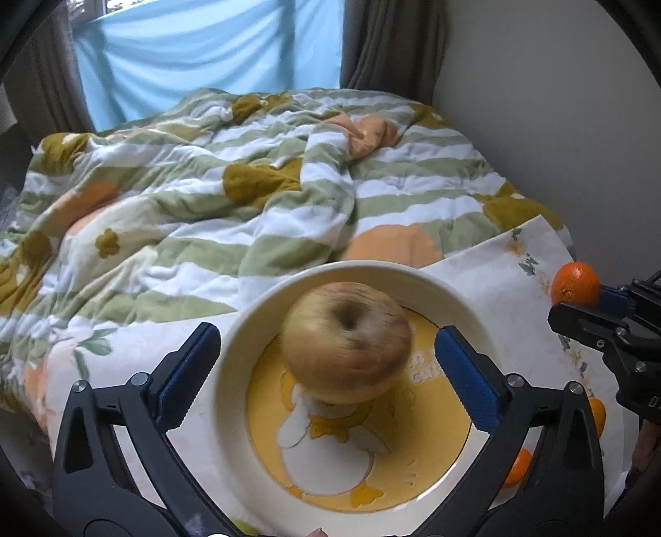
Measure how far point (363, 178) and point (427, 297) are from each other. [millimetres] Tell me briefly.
~471 mm

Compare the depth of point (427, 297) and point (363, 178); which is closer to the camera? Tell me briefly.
It looks like point (427, 297) is nearer.

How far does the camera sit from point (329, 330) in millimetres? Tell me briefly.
Its depth is about 118 mm.

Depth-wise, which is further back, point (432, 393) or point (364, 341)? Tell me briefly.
I'd go with point (432, 393).

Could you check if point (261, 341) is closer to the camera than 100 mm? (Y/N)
N

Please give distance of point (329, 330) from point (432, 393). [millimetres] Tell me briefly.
Best guess: 103 mm.

